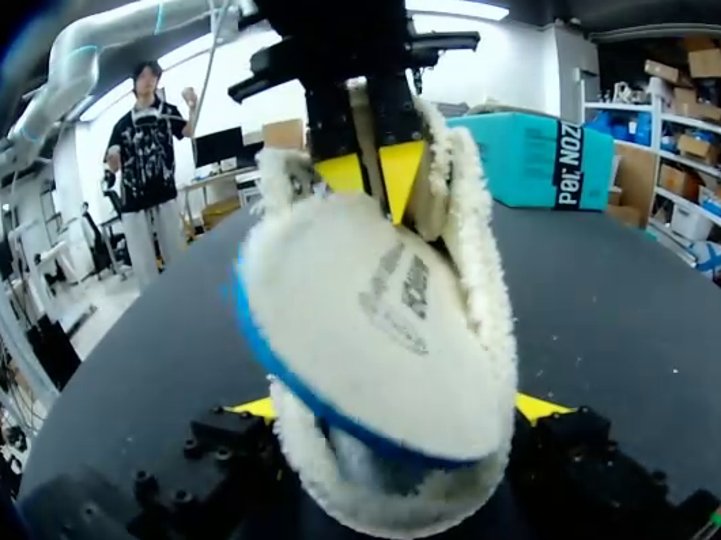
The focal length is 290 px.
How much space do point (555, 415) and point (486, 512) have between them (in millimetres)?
43

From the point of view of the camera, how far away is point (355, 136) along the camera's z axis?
0.115 metres

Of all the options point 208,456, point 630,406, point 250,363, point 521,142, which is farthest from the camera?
point 521,142

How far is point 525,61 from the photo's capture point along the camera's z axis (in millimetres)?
2468

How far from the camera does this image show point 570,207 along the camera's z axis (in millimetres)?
363

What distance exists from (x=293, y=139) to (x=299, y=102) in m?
1.487

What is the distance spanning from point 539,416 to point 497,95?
380.0 cm

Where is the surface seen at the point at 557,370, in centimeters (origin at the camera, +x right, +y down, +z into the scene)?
(9.8, 5.1, 11.2)

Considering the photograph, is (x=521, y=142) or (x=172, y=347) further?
(x=521, y=142)

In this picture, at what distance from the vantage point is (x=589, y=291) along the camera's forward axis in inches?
6.59

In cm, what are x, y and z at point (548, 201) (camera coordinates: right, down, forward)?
(28.6, -11.0, 36.1)

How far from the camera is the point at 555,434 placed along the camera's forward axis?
0.052 m

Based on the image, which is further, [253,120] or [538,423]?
[253,120]

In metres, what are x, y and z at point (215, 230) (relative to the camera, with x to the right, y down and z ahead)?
(-0.240, -0.066, 0.424)

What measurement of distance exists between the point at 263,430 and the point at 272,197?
81mm

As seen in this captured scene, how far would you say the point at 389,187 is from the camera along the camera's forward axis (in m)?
0.116

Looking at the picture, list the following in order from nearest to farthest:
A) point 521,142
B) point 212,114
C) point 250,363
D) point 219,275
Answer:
1. point 250,363
2. point 219,275
3. point 521,142
4. point 212,114

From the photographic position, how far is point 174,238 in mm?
1484

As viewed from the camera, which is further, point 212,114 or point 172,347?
point 212,114

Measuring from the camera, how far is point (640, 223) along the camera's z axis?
46.37 inches

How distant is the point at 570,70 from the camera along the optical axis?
225.9 centimetres

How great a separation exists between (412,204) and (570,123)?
1.287 feet

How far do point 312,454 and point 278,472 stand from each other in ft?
0.086
